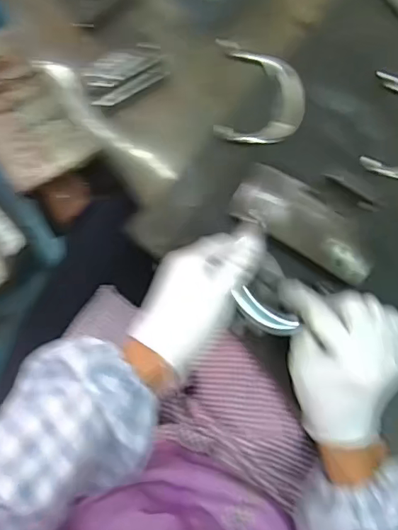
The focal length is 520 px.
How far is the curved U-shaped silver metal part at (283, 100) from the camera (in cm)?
47.5
